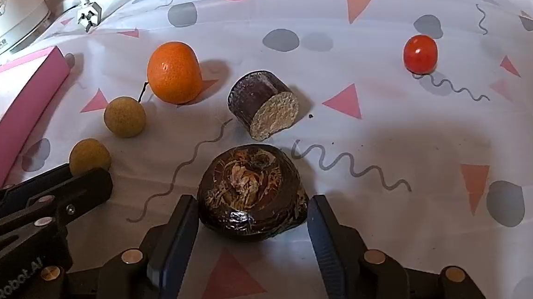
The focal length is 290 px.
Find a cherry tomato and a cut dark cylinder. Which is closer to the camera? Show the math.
Cherry tomato: pixel (419, 52), depth ≈ 17.8 cm
Cut dark cylinder: pixel (259, 100), depth ≈ 14.7 cm
Depths: 14.7 < 17.8
Answer: cut dark cylinder
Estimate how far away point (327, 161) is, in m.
0.15
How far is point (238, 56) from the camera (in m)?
0.22
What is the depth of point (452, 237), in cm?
10.6
